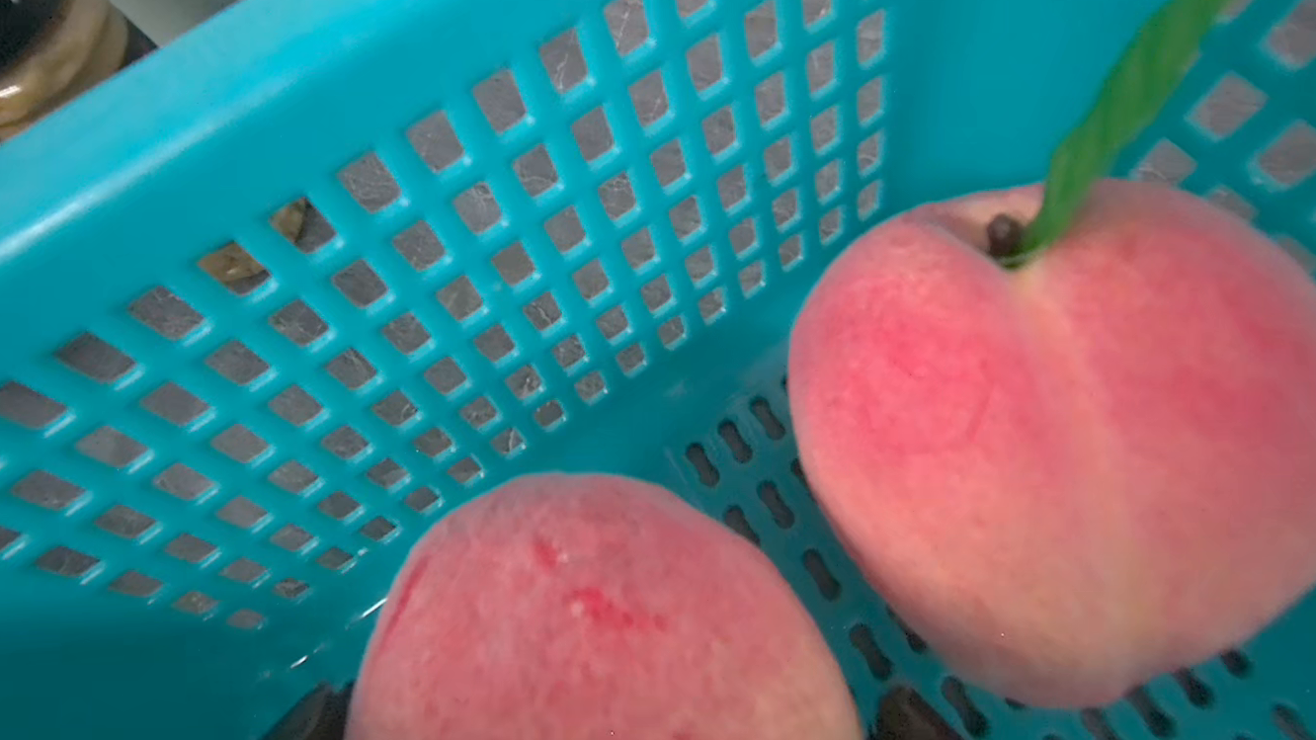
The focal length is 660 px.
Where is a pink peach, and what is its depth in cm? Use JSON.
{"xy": [596, 672], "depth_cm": 7.2}
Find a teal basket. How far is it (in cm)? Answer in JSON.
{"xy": [295, 94], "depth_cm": 8.0}
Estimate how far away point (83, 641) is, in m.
0.11
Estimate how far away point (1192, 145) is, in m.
0.11
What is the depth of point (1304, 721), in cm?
11.7
